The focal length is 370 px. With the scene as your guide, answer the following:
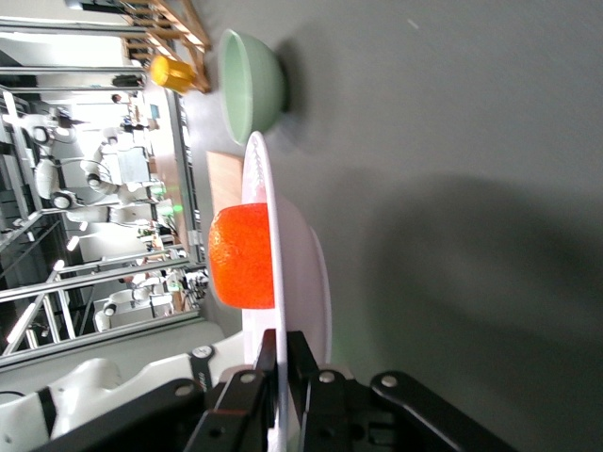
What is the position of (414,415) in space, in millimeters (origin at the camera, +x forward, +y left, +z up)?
(97, -29, -51)

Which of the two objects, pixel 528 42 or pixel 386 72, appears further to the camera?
pixel 386 72

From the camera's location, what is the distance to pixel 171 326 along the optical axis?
136.6 cm

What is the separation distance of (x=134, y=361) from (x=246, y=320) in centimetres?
103.3

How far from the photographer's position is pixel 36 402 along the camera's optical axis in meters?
0.672

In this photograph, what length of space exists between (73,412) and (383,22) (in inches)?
31.07

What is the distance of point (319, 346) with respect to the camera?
0.167 meters

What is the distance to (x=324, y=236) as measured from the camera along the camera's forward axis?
0.408 m

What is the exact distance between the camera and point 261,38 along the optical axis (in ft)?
1.603

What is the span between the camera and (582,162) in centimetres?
16.0

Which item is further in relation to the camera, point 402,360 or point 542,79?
point 402,360

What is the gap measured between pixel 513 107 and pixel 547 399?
15.5 centimetres

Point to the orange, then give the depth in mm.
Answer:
(242, 257), 191 mm

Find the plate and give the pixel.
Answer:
[258,179]

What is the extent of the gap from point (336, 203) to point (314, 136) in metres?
0.081

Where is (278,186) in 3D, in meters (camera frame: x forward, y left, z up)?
(0.517, 0.037, 0.057)

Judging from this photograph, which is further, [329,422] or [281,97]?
[281,97]

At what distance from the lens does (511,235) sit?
198 millimetres

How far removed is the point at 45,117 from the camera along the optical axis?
2130 mm
